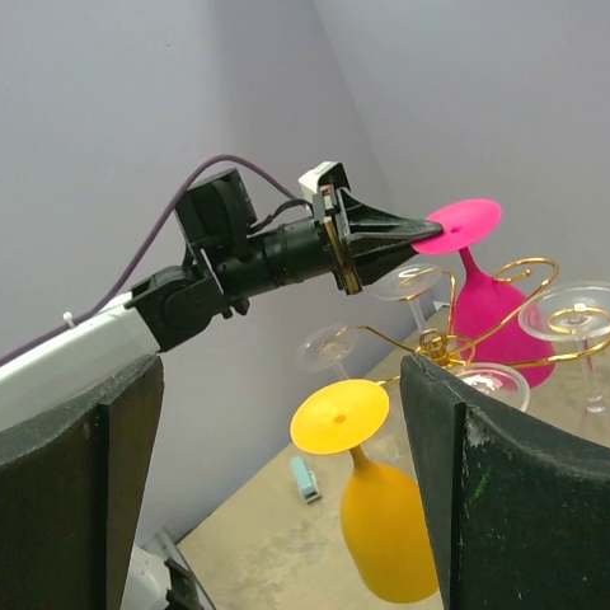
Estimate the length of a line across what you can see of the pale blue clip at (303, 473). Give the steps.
Actual size ~ 7.1 cm
Edges: (298, 457), (313, 501)
Apparent size = sqrt((313 - 298)**2 + (501 - 457)**2) = 46 px
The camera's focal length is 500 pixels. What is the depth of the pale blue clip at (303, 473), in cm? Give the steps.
Depth = focal length * actual size / apparent size = 500 * 7.1 / 46 = 77.2 cm
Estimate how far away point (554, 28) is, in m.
0.630
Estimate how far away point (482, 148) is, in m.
0.814
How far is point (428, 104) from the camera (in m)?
0.842
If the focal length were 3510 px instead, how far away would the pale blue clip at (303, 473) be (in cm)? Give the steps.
Depth = focal length * actual size / apparent size = 3510 * 7.1 / 46 = 541.8 cm
